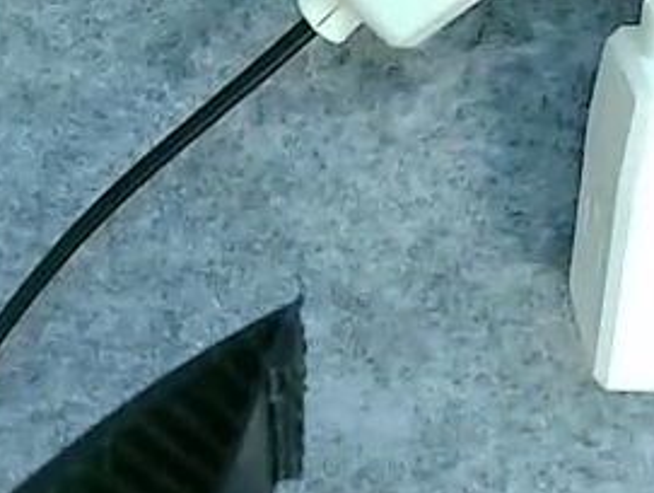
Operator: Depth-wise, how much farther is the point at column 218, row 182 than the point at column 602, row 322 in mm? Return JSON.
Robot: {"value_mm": 34}
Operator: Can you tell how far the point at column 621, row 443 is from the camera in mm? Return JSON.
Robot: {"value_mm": 202}
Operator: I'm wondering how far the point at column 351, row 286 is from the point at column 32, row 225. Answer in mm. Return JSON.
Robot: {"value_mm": 60}
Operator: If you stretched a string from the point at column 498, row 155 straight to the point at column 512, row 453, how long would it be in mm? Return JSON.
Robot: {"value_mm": 57}
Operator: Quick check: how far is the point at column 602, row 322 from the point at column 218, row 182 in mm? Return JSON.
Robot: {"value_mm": 73}
